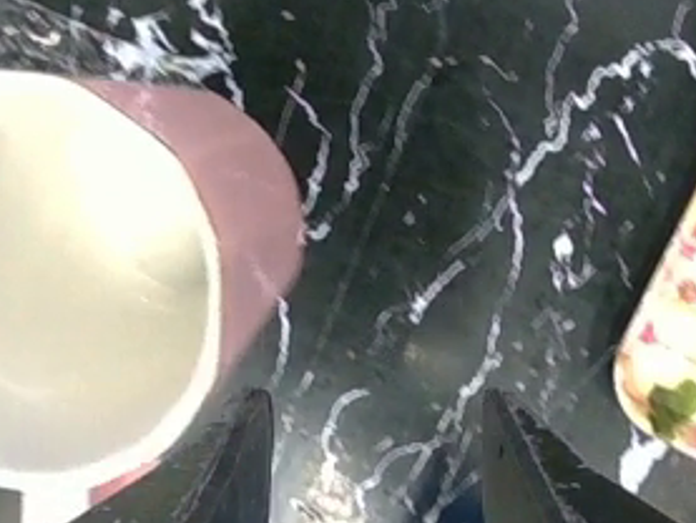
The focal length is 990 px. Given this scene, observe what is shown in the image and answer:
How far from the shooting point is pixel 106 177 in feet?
0.831

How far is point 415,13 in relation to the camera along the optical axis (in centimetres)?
35.0

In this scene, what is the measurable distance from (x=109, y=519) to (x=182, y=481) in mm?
11

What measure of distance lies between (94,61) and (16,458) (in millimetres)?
184

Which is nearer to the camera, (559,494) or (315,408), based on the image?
(559,494)

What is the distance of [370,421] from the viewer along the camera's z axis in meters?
0.360

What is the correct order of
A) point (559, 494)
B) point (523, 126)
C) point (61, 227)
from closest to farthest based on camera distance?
point (559, 494) < point (61, 227) < point (523, 126)

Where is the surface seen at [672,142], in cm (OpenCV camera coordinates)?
(11.7, -4.3, 35.1)

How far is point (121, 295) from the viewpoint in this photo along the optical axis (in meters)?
0.263

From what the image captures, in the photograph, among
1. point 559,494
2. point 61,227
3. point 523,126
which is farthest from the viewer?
point 523,126

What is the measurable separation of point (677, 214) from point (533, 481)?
10.68 inches

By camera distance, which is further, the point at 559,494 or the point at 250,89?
the point at 250,89

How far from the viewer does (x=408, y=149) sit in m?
0.353

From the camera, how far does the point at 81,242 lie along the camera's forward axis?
263 millimetres

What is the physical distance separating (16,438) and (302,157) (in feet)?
0.557

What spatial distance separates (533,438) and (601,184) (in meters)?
0.248

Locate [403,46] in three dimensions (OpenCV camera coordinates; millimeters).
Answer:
(20, -76, 350)

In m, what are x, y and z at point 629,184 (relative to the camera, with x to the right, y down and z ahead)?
(0.102, -0.028, 0.352)

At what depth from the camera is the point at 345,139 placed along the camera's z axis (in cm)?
35.3

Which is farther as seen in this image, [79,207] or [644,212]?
[644,212]

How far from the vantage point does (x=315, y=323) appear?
35.8cm

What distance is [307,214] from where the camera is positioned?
355 millimetres

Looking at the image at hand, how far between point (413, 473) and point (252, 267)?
0.552 ft
